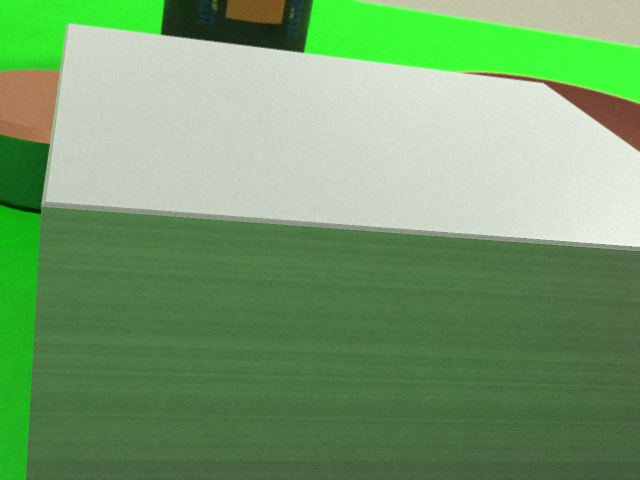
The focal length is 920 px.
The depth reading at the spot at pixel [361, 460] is 230 mm.
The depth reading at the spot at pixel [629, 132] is 505 mm.
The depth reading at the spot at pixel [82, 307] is 195 mm.
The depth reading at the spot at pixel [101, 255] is 190 mm.
